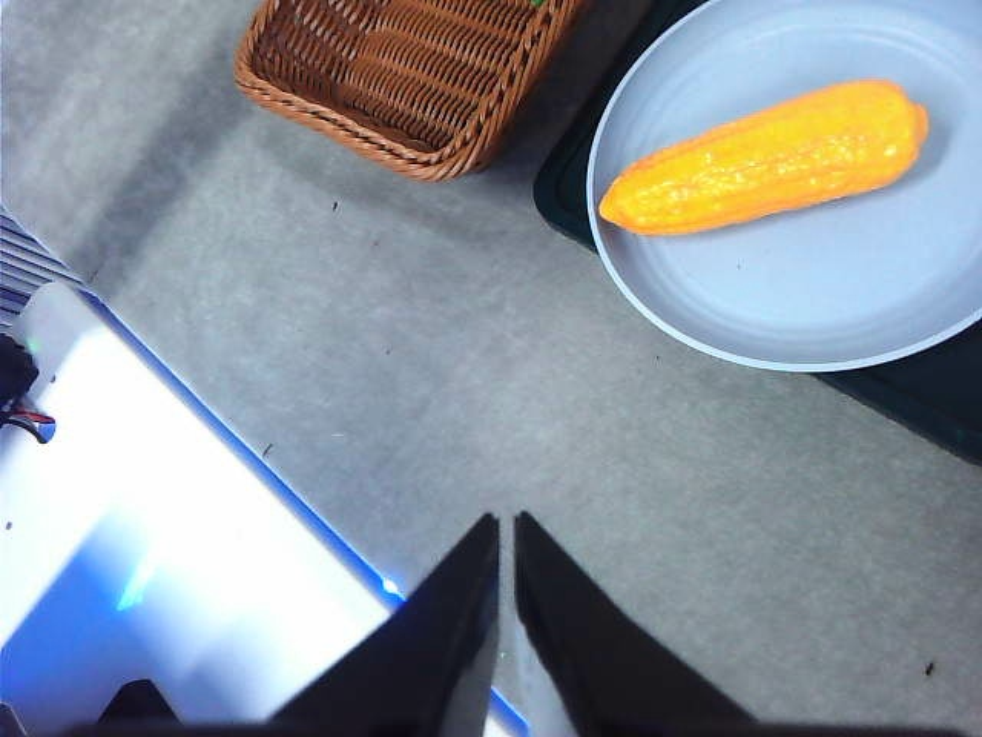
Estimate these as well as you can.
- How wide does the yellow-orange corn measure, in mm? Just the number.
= 43
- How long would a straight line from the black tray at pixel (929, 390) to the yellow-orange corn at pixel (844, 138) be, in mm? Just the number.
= 110
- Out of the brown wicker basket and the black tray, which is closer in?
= black tray
